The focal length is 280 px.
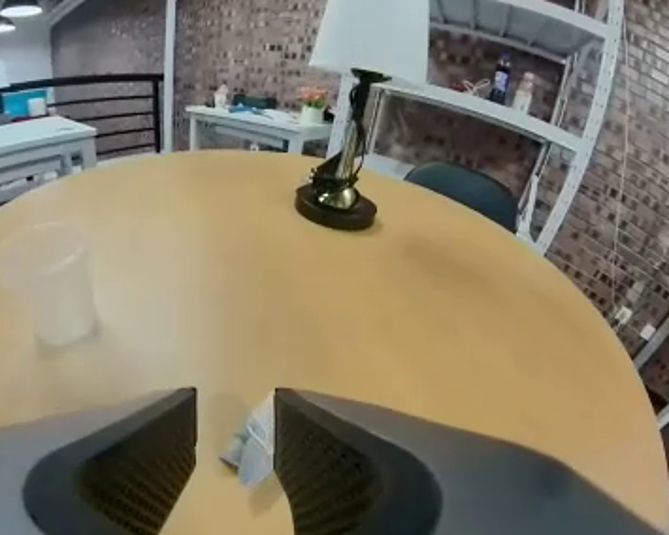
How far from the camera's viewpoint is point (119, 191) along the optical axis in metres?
0.365

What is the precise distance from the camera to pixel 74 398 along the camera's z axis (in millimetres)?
124

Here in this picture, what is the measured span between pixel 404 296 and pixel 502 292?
0.167 metres

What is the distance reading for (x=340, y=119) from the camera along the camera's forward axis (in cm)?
120.5

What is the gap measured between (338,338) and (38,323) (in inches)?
9.35

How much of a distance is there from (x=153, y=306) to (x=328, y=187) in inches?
11.81

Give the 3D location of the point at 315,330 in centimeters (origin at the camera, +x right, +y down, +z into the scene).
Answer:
(-1.5, 5.4, 24.7)

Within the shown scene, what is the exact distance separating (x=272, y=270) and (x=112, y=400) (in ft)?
0.653

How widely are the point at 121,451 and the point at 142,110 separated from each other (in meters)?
3.615

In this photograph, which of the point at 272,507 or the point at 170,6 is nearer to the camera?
the point at 272,507

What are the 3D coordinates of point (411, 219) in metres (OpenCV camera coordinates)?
(0.141, -0.085, 0.529)

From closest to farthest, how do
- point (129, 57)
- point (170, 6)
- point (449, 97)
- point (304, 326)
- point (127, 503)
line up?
1. point (127, 503)
2. point (304, 326)
3. point (449, 97)
4. point (170, 6)
5. point (129, 57)

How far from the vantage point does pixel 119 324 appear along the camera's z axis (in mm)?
182

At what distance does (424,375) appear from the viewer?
0.779ft

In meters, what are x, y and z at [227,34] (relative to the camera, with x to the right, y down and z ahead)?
(-0.778, -2.014, 1.893)

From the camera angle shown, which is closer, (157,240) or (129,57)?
(157,240)

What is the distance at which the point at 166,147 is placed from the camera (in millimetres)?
2607

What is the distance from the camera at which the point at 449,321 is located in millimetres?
307

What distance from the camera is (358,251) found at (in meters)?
0.380

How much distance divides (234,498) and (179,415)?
0.280 feet

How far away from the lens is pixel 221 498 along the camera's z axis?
12.1cm

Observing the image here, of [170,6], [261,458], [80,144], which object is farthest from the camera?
[170,6]

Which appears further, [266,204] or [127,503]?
[266,204]
